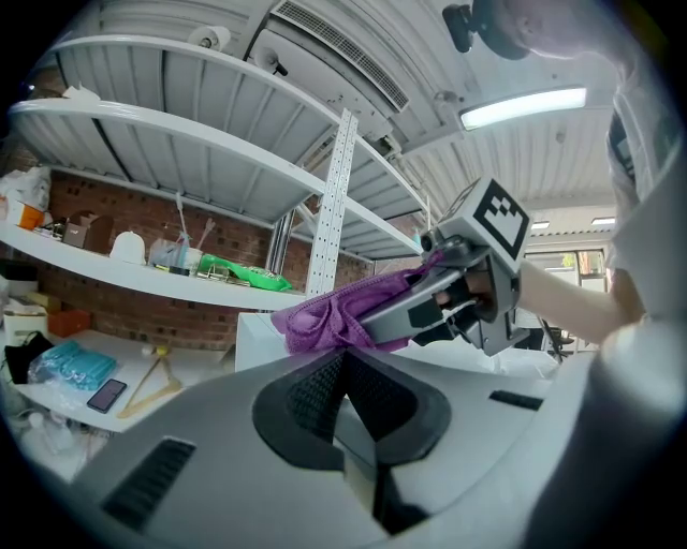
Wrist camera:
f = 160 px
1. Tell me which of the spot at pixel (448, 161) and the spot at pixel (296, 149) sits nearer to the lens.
The spot at pixel (296, 149).
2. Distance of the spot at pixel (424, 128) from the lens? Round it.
Approx. 135 cm.
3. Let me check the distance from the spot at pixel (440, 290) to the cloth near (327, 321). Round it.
Approx. 9 cm.
